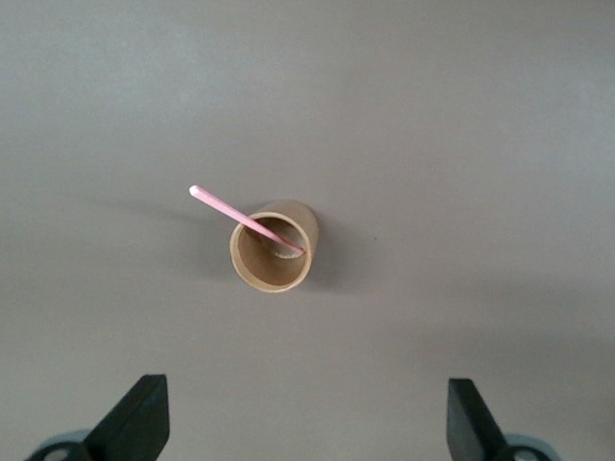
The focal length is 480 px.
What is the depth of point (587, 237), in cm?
58.8
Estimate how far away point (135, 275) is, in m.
0.606
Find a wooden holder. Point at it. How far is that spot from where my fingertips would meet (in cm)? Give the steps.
Where the fingertips would meet: pixel (312, 389), depth ≈ 16.4 cm
Wooden holder: pixel (271, 268), depth ≈ 54.2 cm
Ahead = object depth - fingertip depth = 54.2 - 16.4 = 37.8 cm
Right of the fingertips ≈ -7.2 cm
Down from the fingertips ≈ 0.0 cm
Straight-line distance = sqrt(ahead^2 + right^2 + down^2) = sqrt(37.8^2 + (-7.2)^2 + 0.0^2) = 38.5 cm
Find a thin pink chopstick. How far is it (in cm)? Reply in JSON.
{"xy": [197, 192], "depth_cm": 37.3}
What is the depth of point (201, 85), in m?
0.567
